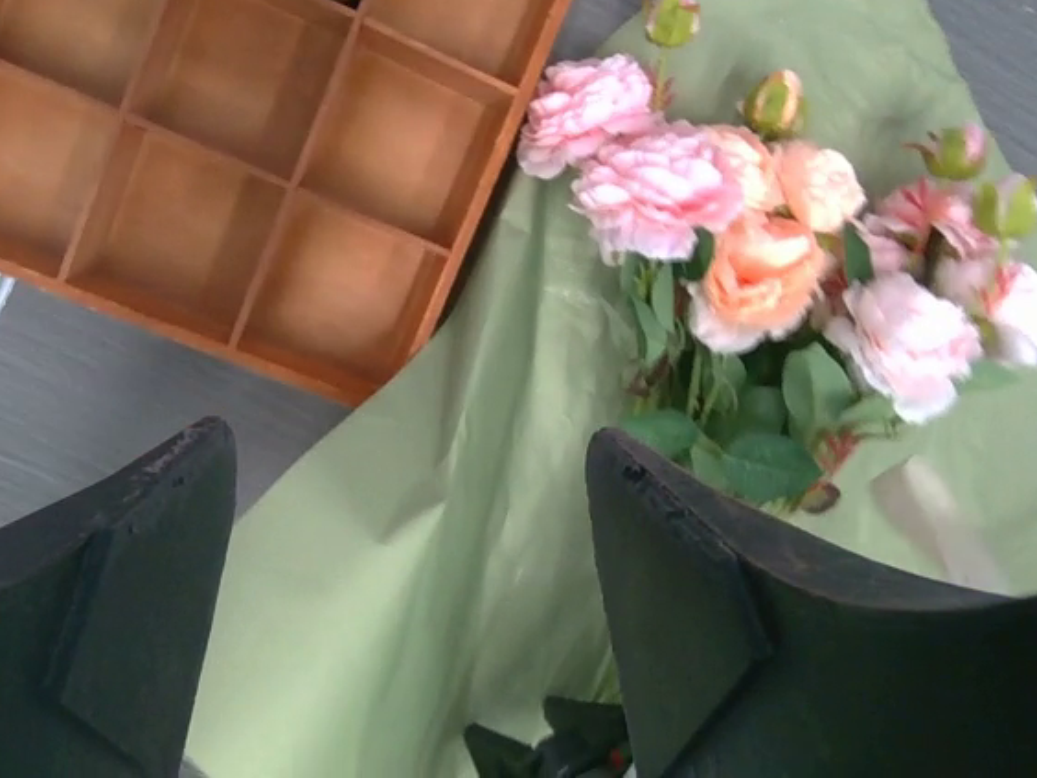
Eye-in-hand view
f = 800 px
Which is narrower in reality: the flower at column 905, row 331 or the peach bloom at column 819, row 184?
peach bloom
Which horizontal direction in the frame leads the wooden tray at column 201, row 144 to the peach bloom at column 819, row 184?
right
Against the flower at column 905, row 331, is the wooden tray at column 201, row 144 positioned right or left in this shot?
left
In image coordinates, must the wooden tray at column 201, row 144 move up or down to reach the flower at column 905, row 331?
down
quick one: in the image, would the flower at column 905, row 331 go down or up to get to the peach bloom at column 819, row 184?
up
